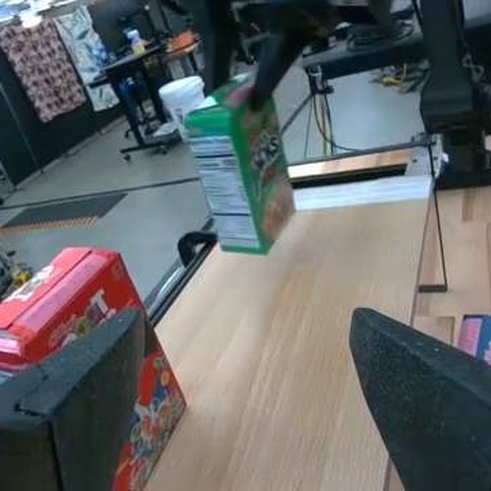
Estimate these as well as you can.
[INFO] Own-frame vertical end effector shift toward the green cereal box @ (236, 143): up
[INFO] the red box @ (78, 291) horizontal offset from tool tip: left 0.07m
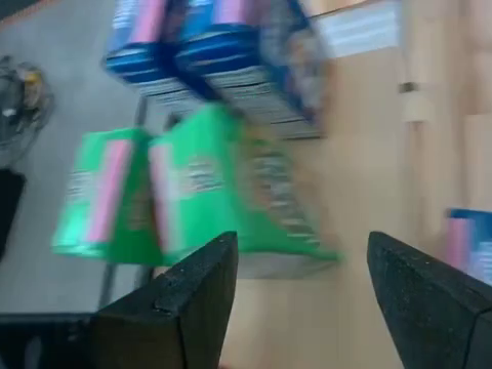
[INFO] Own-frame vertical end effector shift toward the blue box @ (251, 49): up
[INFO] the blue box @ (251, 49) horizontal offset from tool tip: left 0.02m
